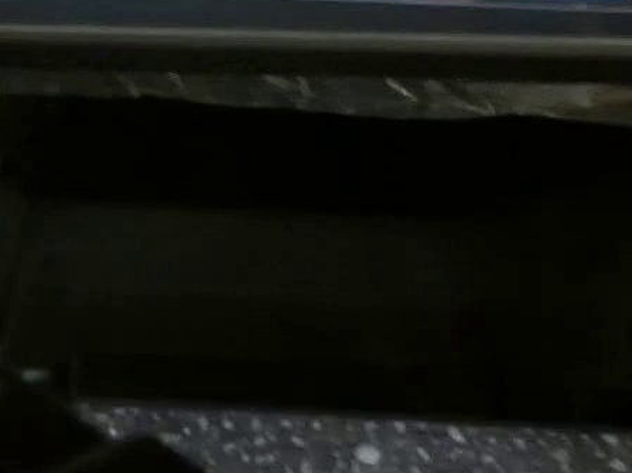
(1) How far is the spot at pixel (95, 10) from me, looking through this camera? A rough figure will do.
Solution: 33 cm
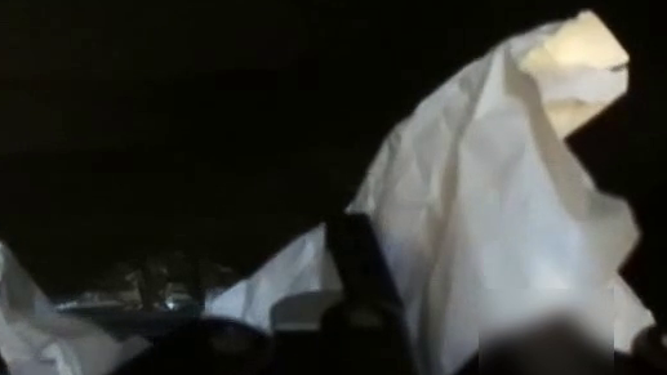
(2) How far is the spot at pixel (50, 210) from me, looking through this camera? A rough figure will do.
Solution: 52 cm
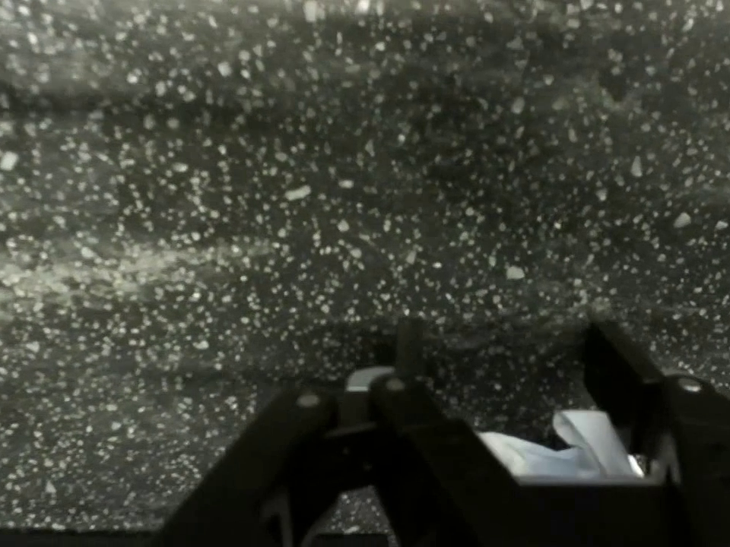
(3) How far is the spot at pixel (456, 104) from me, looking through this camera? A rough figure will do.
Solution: 14 cm
